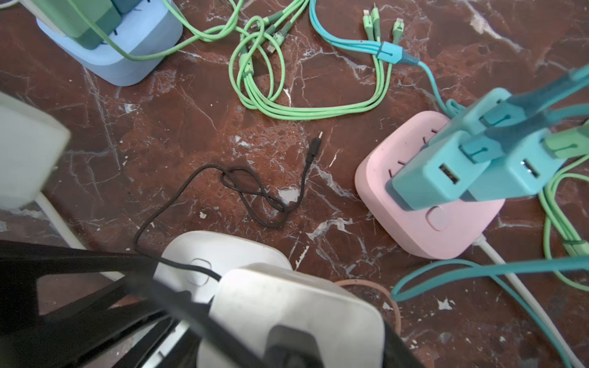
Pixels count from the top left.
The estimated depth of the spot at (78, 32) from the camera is 6.4 inches.
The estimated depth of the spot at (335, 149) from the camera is 7.9 inches.
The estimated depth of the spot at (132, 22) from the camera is 7.3 inches.
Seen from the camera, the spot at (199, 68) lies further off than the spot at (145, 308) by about 4.2 inches.
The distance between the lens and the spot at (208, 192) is 7.4 inches.
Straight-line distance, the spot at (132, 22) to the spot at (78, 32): 1.6 inches.
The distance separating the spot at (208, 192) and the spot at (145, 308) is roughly 3.8 inches.
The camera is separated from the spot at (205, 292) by 5.5 inches.
